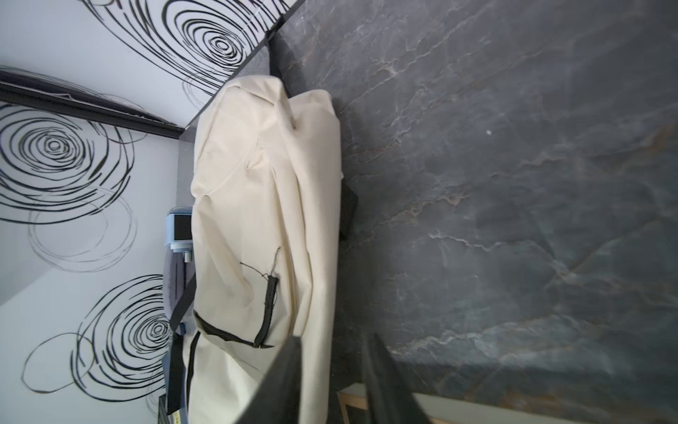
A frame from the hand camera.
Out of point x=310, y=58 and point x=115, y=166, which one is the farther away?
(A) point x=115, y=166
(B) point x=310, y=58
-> A
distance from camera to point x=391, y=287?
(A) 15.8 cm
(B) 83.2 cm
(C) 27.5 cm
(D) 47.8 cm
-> A
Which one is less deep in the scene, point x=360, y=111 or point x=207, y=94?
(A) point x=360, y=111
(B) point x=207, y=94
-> A
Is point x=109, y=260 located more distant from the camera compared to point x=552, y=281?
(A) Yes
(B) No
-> A
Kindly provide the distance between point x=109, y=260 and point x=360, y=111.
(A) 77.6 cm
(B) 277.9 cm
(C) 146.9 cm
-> A
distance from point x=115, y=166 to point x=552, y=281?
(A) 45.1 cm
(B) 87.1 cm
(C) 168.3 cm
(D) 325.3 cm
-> B
